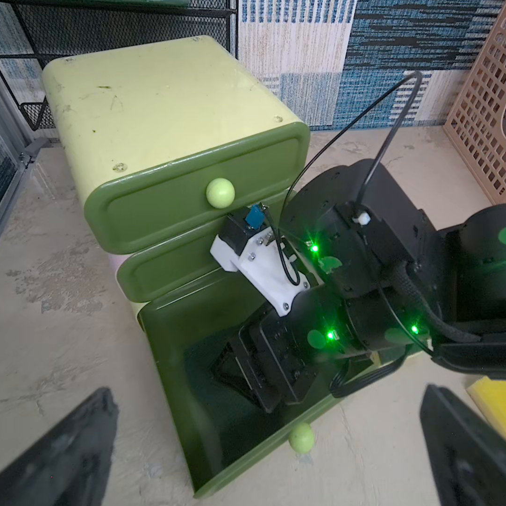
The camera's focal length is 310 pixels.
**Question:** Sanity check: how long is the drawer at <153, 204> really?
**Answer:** Approximately 190 mm.

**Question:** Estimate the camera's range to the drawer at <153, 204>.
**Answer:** Approximately 251 mm.

